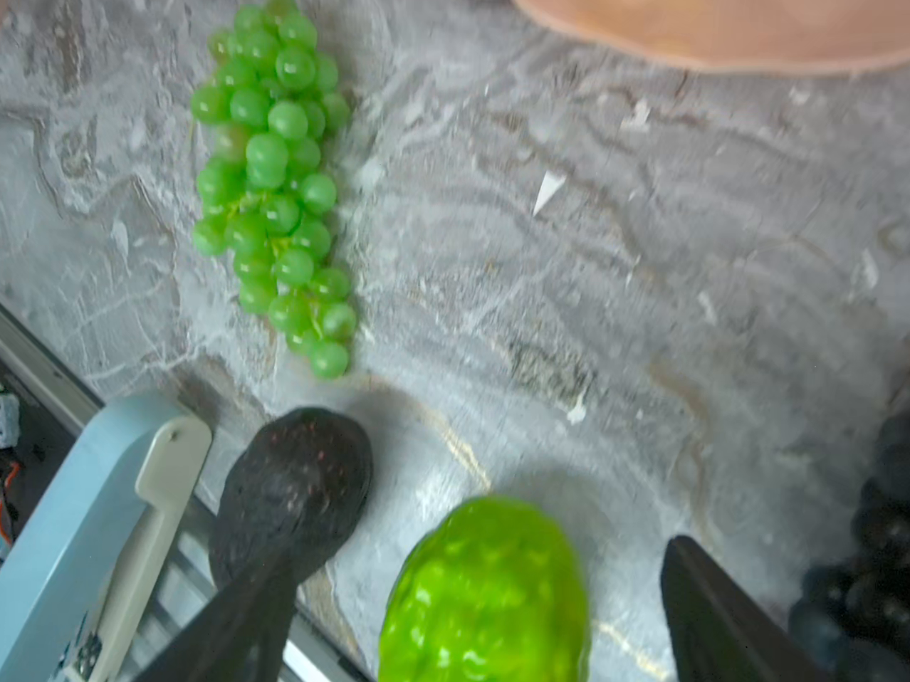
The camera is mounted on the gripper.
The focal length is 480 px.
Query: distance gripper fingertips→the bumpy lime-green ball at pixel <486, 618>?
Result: ~0.062 m
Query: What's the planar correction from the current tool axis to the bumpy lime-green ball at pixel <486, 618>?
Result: 0.005 m right, then 0.057 m down
